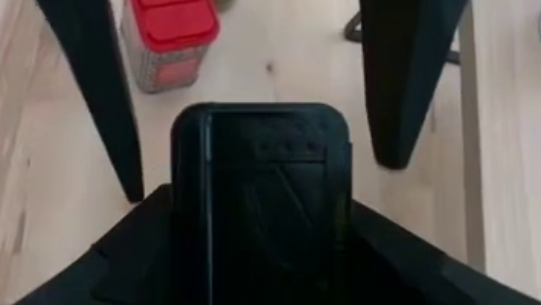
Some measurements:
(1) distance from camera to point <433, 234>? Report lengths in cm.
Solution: Maybe 39.3 cm.
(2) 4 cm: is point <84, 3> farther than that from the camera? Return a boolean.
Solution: True
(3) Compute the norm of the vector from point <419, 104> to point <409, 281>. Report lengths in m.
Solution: Approximately 0.067 m.
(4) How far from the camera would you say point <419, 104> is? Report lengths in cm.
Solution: That's 12.8 cm.
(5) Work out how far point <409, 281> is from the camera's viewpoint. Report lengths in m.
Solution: About 0.071 m from the camera.
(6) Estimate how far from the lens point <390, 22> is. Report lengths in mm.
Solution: Depth: 131 mm.
